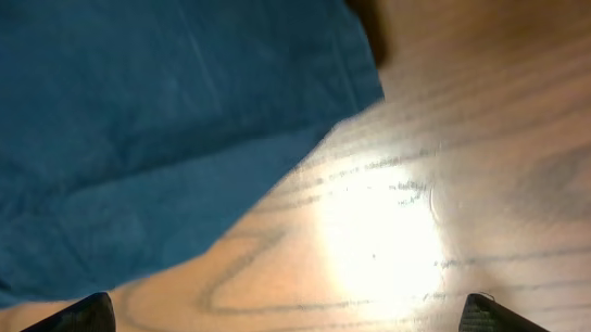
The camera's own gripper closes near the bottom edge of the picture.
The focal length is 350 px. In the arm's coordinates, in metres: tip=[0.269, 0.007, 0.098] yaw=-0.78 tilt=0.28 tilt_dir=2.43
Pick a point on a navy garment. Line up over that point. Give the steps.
Navy garment: at (135, 110)
Spot straight below the gripper: (343, 172)
Offset right in the image ~ -0.129 m
Offset up in the image ~ 0.026 m
Image right, in the arm's axes = (cos(yaw), sin(yaw)) = (cos(-0.78), sin(-0.78)) = (0.711, -0.703)
Image up, in the arm's axes = (-sin(yaw), cos(yaw)) = (0.703, 0.711)
Move = offset right * image right + offset up * image up = -0.129 * (0.711, -0.703) + 0.026 * (0.703, 0.711) = (-0.073, 0.109) m
Goal = tip + move = (0.269, 0.007) + (-0.073, 0.109) = (0.196, 0.116) m
Length of the move = sqrt((-0.073)**2 + 0.109**2) = 0.131 m
Lined up already (within 0.02 m)? 0.131 >= 0.02, so no
